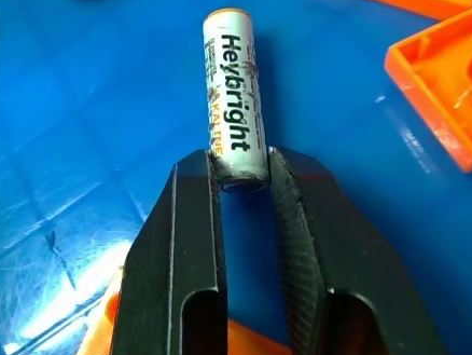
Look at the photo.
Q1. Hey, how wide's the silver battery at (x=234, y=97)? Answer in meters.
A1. 0.013

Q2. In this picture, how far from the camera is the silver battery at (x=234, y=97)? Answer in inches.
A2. 4.0

